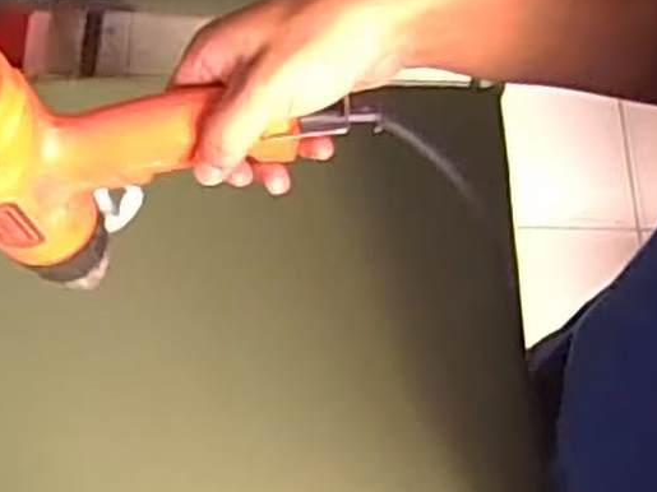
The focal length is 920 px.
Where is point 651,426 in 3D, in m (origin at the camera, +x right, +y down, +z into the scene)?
(0.142, 0.080, 0.409)

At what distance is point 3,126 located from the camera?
0.417 metres

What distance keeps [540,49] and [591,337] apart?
0.138 metres

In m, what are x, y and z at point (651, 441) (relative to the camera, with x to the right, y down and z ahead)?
(0.141, 0.086, 0.406)

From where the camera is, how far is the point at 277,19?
16.02 inches

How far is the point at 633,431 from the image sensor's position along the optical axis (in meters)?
0.413

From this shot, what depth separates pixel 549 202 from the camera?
1.521 m

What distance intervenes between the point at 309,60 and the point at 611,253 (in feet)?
4.036

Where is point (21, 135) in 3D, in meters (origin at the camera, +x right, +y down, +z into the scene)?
(-0.143, -0.051, 0.428)

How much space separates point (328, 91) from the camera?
16.44 inches

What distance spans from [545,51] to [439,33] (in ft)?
0.192

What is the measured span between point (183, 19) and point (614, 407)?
0.468 metres

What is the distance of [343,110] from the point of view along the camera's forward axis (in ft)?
1.446

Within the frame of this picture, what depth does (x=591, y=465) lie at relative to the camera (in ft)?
1.409

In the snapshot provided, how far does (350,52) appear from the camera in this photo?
412mm

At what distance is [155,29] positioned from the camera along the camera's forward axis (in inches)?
28.58

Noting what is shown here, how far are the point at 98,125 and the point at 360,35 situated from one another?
13.4 cm
